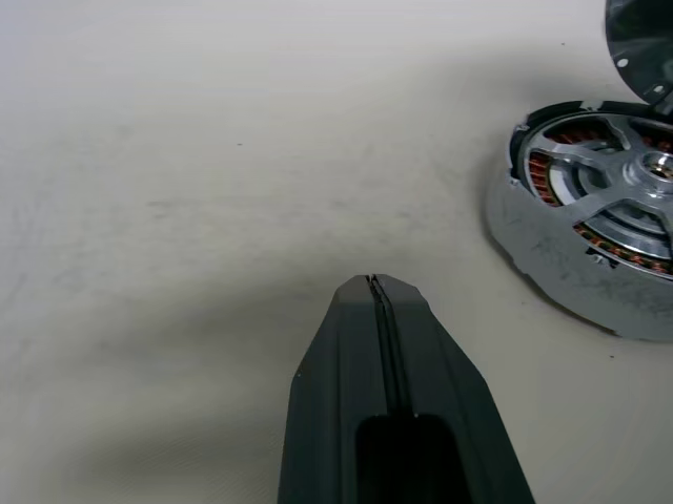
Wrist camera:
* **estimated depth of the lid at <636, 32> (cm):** 14.1
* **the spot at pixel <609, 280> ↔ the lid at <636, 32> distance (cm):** 9.2
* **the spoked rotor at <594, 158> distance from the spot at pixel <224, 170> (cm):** 13.8
